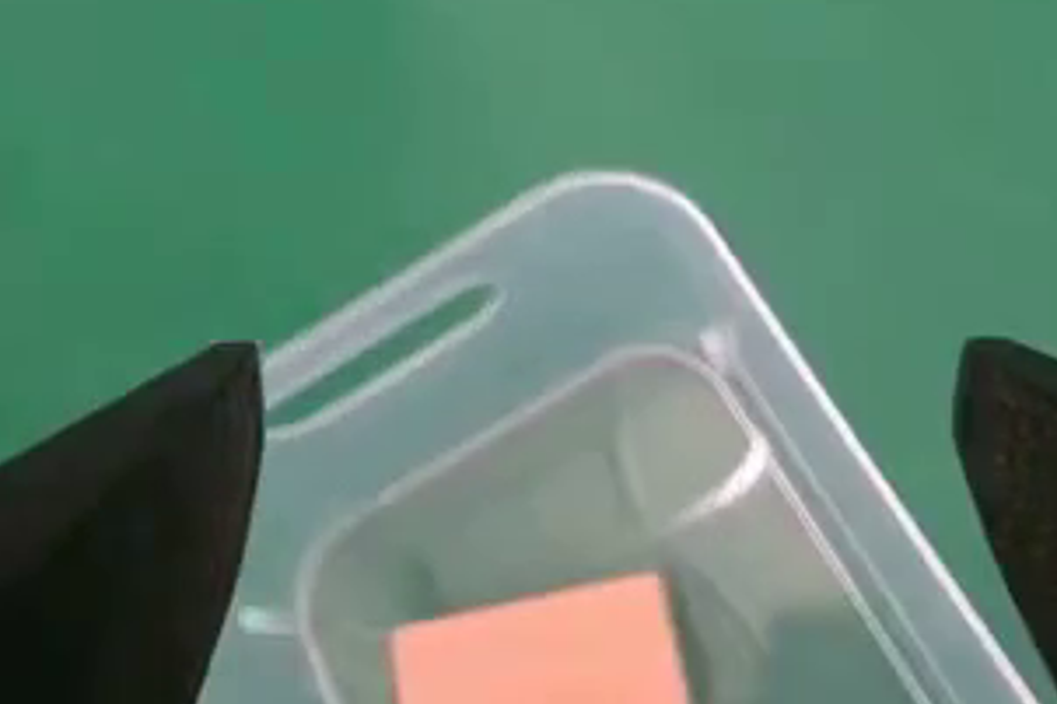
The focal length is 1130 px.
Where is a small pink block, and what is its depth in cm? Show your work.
Location: (540, 674)
Edges: (402, 703), (676, 645)
Size in pixels = √((676 − 402)² + (703 − 645)²) = 280 px
True size ≈ 6.0 cm
Depth = focal length × true size / size in pixels = 1130 × 6.0 / 280 = 24.2 cm
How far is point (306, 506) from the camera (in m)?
0.28
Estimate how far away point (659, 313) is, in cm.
27.8
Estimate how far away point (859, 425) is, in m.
0.26
